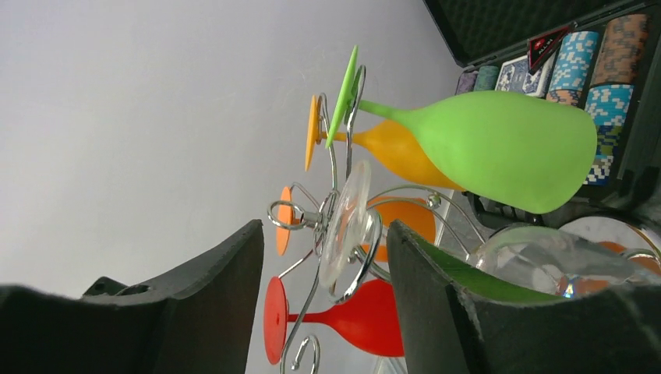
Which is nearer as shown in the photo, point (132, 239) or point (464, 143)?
point (464, 143)

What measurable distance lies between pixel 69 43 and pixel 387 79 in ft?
1.809

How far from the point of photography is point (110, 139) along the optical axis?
584 millimetres

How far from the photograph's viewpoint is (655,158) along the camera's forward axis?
0.325m

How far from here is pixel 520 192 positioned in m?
0.229

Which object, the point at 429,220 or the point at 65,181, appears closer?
the point at 429,220

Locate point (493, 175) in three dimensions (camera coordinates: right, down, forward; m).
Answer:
(0.112, -0.008, 0.228)

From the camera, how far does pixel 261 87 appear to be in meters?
0.621

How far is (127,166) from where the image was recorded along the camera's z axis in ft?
1.963

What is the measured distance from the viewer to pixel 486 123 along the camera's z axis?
223 millimetres

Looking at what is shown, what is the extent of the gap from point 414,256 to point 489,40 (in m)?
0.563

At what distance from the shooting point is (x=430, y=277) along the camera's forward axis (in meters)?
0.086

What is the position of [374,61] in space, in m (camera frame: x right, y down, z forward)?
(0.089, -0.245, 0.653)

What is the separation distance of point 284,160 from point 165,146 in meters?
0.216

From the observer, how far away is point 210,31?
0.585m

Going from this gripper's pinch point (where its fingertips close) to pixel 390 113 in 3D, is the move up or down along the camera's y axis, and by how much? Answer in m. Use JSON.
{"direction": "up", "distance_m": 0.071}

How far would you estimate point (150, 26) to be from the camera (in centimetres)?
56.4

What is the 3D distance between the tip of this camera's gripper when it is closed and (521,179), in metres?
0.151

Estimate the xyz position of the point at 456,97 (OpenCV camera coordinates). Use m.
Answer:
(0.091, -0.064, 0.239)

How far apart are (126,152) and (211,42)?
0.246 metres

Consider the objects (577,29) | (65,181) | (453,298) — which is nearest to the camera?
(453,298)

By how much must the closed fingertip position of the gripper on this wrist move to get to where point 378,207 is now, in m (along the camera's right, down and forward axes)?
(0.057, 0.005, 0.227)

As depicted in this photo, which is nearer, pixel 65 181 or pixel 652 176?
pixel 652 176

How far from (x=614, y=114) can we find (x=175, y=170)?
0.634m

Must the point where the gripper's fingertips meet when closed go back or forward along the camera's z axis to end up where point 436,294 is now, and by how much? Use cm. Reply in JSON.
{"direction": "back", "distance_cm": 6.8}

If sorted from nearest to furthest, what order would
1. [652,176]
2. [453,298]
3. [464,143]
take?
1. [453,298]
2. [464,143]
3. [652,176]

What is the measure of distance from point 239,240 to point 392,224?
0.063m
